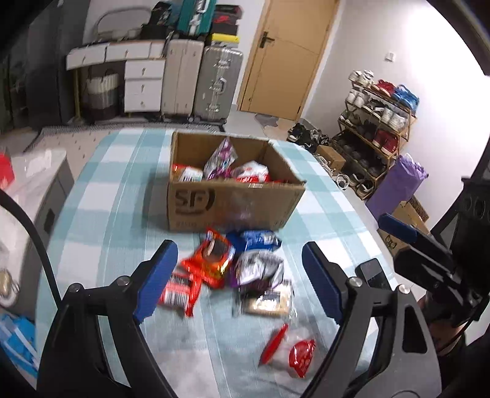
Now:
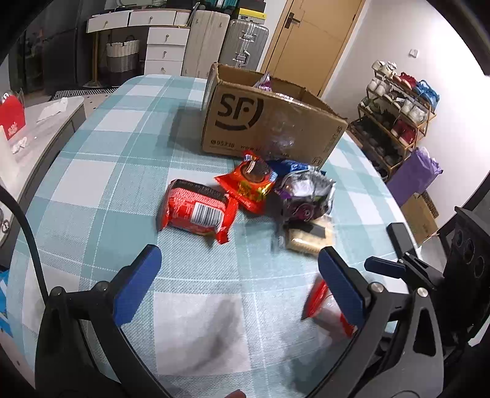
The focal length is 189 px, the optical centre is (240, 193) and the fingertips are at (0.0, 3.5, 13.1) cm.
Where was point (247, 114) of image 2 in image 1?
[201, 201]
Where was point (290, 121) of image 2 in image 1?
[244, 200]
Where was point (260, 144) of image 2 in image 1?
[220, 219]
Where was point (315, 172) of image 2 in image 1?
[265, 251]
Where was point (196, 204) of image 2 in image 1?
[166, 291]
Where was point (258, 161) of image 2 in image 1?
[217, 240]
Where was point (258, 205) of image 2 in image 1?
[218, 281]
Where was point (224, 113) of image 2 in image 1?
[181, 204]
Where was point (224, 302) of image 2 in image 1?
[194, 361]
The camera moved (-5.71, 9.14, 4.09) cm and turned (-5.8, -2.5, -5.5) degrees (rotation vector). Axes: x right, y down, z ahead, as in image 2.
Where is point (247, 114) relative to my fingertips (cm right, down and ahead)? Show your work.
In image 1: (201, 201)
Lens distortion: too large to triangulate
Depth ≈ 25.5 cm
Right of the camera ≈ 1.0 cm
Down from the camera ≈ -11.4 cm
Offset = (right, down, depth) − fingertips = (1.0, -11.4, 25.5) − (0.0, 3.5, 13.1) = (1.0, -14.9, 12.4) cm
Would the fingertips close on that exact spot? no
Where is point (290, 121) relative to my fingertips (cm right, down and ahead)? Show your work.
In image 1: (244, 200)
Lens distortion: too large to triangulate
Depth ≈ 26.8 cm
Right of the camera ≈ 7.7 cm
Down from the camera ≈ -11.0 cm
Offset = (right, down, depth) − fingertips = (7.7, -11.0, 26.8) − (0.0, 3.5, 13.1) = (7.7, -14.5, 13.7) cm
Would the fingertips close on that exact spot? no
